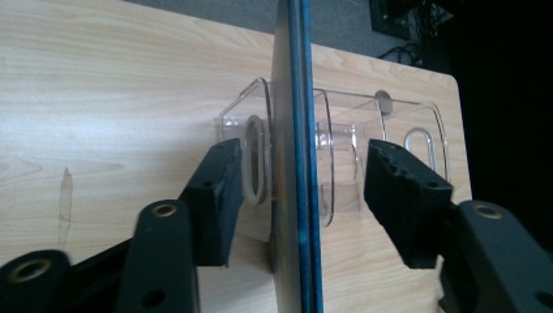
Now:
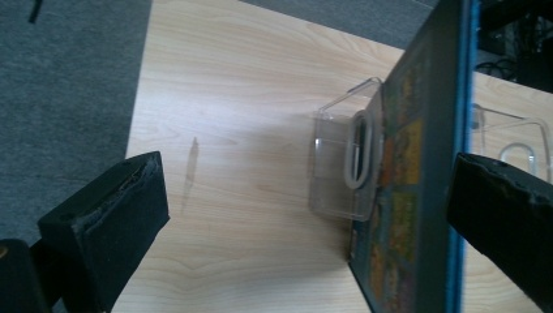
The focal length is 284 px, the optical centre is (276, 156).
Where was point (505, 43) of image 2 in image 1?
[409, 28]
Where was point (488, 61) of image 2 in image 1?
[397, 46]
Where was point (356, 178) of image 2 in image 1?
[255, 192]
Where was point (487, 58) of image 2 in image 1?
[396, 42]
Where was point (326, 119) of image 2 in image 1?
[230, 124]
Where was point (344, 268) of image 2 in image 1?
[270, 281]
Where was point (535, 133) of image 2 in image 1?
[430, 117]
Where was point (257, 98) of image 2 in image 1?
[143, 111]
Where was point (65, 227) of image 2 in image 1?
on the gripper
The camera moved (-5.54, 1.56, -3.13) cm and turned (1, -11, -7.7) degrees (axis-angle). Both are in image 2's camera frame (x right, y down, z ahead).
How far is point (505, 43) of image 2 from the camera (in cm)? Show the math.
In image 1: (409, 28)
Lens distortion: small
Without the rotation = (409, 28) rotated by (-1, 11, 7.7) degrees = (500, 43)
Shift in x = 500 − 505 = -5 px, too small to triangulate
Depth ≈ 157.4 cm
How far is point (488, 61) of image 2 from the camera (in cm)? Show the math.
In image 1: (397, 46)
Lens distortion: small
Without the rotation = (397, 46) rotated by (-1, 11, 7.7) degrees = (483, 62)
Shift in x = 483 − 488 = -5 px, too small to triangulate
Depth ≈ 155.9 cm
